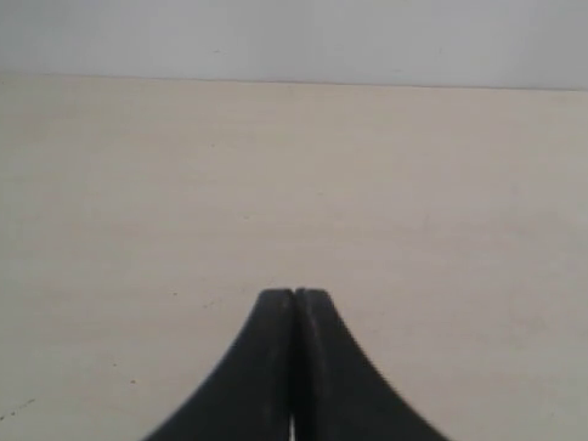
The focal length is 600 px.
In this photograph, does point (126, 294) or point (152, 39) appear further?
point (152, 39)

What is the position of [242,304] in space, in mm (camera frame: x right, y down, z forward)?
(-33, 53, 383)

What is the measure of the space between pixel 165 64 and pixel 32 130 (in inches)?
6.26

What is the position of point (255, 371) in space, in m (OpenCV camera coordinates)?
(-0.005, 0.021, 0.086)

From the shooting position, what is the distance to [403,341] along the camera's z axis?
36.3cm

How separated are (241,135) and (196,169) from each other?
71mm

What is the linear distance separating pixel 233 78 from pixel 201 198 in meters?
0.224

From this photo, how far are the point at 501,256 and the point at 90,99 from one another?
424 mm

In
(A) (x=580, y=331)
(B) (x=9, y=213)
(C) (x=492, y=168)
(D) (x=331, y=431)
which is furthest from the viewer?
(C) (x=492, y=168)

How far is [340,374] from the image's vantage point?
0.086 m

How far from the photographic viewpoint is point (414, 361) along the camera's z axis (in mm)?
352

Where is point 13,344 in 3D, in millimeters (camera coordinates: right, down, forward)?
(-160, 70, 351)

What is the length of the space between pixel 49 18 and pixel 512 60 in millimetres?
489

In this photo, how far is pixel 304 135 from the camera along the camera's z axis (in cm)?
56.2

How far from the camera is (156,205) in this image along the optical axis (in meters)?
0.463

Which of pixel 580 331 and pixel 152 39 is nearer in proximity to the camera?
pixel 580 331

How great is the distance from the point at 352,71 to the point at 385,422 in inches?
23.74

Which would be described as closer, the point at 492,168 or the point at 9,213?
the point at 9,213

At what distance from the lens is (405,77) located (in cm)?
65.2

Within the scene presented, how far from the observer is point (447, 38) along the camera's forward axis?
2.049 ft

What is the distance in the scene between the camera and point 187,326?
366mm

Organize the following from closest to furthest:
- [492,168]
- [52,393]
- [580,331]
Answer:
[52,393] → [580,331] → [492,168]

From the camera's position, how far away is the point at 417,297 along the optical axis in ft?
1.290
